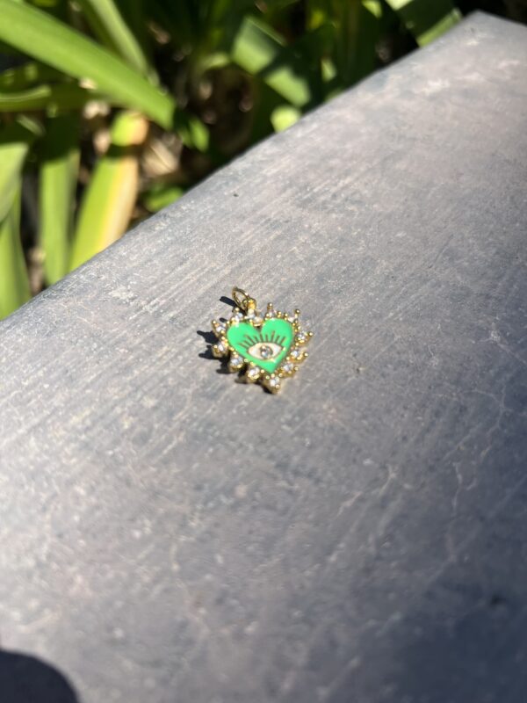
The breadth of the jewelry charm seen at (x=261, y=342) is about 0.018 m.
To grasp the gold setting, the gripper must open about 0.016 m.
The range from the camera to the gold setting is 0.211 m.
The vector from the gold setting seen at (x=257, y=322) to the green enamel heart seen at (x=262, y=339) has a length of 0.004 m.
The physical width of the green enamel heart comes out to 0.012 m.
